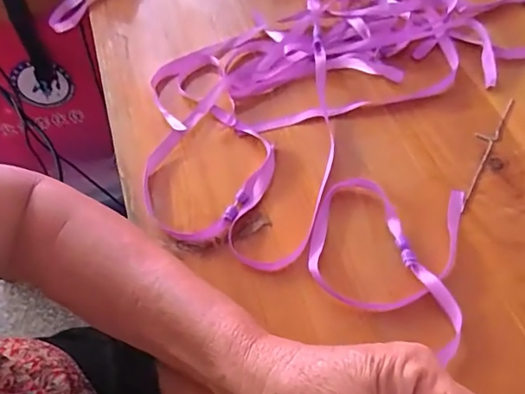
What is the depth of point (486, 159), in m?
0.374
